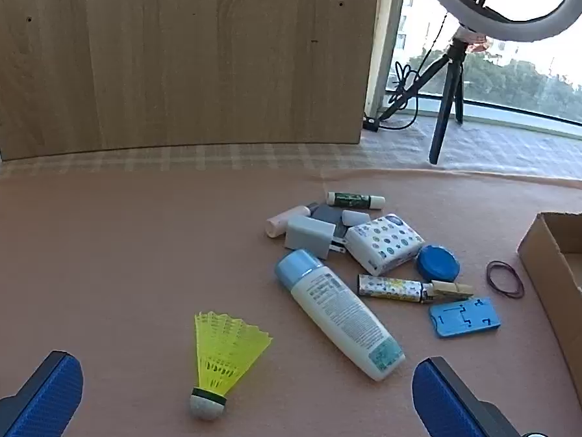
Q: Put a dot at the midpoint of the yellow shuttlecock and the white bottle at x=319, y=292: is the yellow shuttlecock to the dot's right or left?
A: left
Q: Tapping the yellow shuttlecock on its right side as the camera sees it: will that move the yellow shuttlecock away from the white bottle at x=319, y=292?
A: yes
